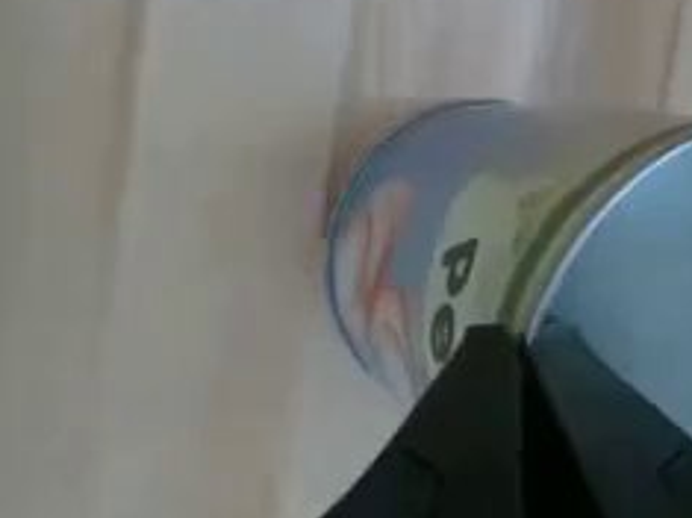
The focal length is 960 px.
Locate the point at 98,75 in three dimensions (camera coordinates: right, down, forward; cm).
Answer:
(-5.0, -3.8, 19.8)

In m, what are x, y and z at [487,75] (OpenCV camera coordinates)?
(0.032, -0.041, 0.212)

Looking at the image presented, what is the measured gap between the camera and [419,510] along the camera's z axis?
64mm

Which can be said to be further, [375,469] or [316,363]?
[316,363]

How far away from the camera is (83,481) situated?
21.1 cm

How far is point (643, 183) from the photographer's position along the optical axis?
0.12 meters

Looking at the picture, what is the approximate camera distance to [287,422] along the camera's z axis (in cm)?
21.7

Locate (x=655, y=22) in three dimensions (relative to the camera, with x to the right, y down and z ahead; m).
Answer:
(0.072, -0.055, 0.217)

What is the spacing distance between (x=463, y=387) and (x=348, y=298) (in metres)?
0.11

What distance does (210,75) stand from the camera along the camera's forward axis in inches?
7.93

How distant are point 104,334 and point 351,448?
6.1cm

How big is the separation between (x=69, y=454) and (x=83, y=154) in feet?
0.21

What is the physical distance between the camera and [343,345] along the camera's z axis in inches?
8.51

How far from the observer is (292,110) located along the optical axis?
206mm

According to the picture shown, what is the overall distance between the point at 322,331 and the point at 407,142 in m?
0.05

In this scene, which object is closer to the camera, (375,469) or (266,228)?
(375,469)

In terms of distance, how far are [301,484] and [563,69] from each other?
111 millimetres

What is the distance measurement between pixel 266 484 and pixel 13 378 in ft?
0.19

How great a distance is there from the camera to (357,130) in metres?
0.21

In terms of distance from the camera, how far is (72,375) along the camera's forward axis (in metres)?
0.21

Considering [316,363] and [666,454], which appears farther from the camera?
[316,363]
